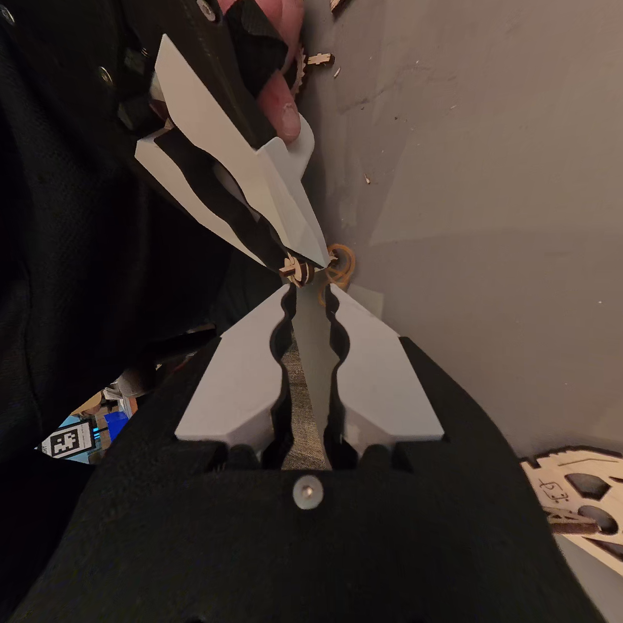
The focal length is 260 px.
**depth of the spot at pixel [72, 35]
[A] 0.092 meters
[B] 0.065 meters**
A

**How far is it from the spot at pixel [347, 365] over to the spot at pixel [338, 435]?
[A] 0.119 meters
[B] 0.203 meters
[C] 0.598 meters
[D] 0.349 meters**
A

**What is the distance between the camera and the spot at pixel [468, 383]?
[A] 0.120 meters
[B] 0.059 meters
[C] 0.029 meters**
A

**depth of the spot at pixel [238, 83]
[A] 0.088 meters
[B] 0.189 meters**
A

**depth from camera for the spot at pixel [175, 392]
[A] 0.105 meters
[B] 0.073 meters
[C] 0.149 meters
[D] 0.213 meters**
B

**in the picture how much farther away the spot at pixel [338, 435] is than the spot at pixel [337, 412]
[A] 0.061 meters
[B] 0.021 meters
[C] 0.036 meters
[D] 0.104 meters**
D

